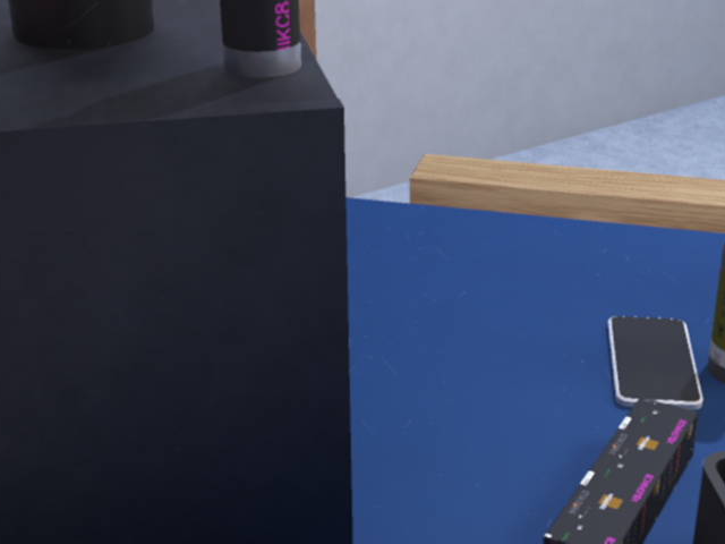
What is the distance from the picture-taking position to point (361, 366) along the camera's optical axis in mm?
1052

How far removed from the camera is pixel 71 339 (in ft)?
2.226

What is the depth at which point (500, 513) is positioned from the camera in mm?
867

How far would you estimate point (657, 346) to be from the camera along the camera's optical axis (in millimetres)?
1059

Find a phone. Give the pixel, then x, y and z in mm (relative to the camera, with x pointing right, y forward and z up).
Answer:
[653, 362], at (247, 1035, -77)

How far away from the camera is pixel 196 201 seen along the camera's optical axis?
0.657 meters

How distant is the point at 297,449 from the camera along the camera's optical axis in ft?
2.425

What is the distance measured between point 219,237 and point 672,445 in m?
0.387

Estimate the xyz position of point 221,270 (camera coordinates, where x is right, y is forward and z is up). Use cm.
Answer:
(-7.7, 67.8, 0.1)

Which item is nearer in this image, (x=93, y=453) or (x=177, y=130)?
(x=177, y=130)

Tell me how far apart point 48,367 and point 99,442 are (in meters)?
0.057

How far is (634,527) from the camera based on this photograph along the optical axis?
31.52 inches

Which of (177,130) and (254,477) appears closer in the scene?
(177,130)

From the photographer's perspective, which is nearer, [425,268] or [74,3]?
[74,3]

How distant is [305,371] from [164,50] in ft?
0.699

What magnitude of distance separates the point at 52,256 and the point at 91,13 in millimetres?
173

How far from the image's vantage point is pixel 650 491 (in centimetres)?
82.2

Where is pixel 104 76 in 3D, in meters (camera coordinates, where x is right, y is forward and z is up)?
(-0.146, 0.703, 0.111)
